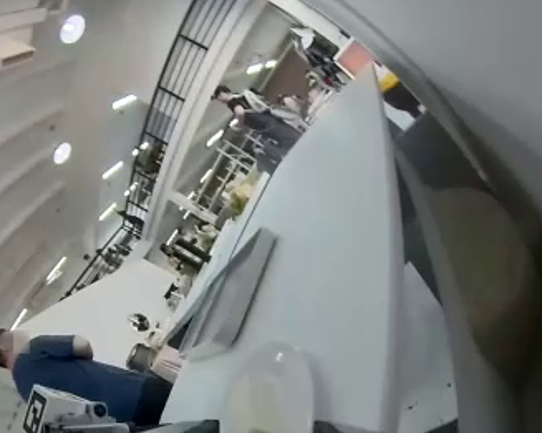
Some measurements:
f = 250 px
Prompt: depth of point (393, 340)
Roughly is fine.
Response: 5 inches

Prompt: Which object has the greater depth, point (252, 340) or point (309, 151)?
Response: Point (309, 151)

Prompt: distance from point (358, 153) to point (393, 340)? Roughly is fine.
Response: 12 inches

Prompt: I'd like to know the distance between point (333, 178) and point (252, 340). Roughly is fine.
Response: 11 inches

